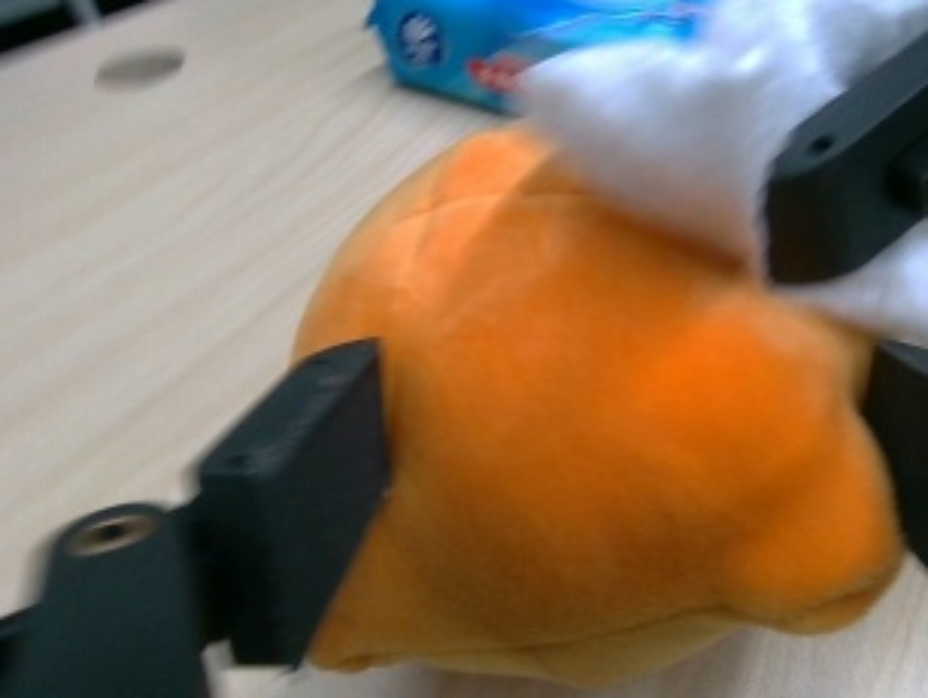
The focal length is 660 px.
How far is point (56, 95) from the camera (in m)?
0.370
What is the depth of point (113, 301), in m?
0.251
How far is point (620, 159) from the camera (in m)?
0.084
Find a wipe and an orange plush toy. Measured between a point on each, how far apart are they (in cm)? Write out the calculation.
Wipe: pixel (668, 116), depth ≈ 8.1 cm
Orange plush toy: pixel (638, 502), depth ≈ 7.7 cm
Offset across the image ≈ 4.6 cm
Depth offset = 8.1 − 7.7 = 0.4 cm
Straight-line distance = √(offset across the image² + depth offset²) = √(4.6² + 0.4²) = 4.6 cm
